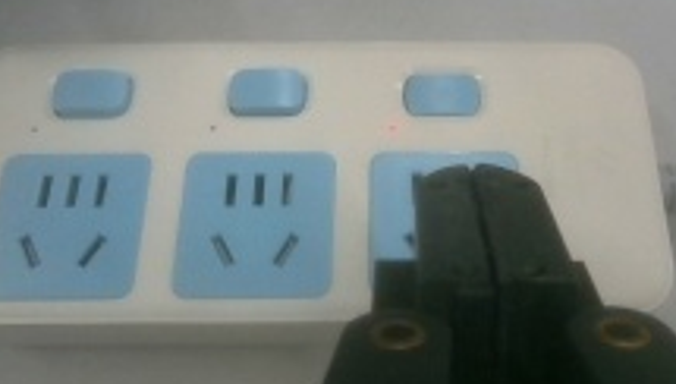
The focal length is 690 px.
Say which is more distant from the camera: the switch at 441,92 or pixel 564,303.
The switch at 441,92
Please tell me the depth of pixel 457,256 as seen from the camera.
0.084 metres
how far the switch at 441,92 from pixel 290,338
0.068 metres
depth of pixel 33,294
0.152 metres
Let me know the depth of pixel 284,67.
0.170 metres
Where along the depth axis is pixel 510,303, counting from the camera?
0.077 metres
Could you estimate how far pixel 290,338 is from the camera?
0.159 metres
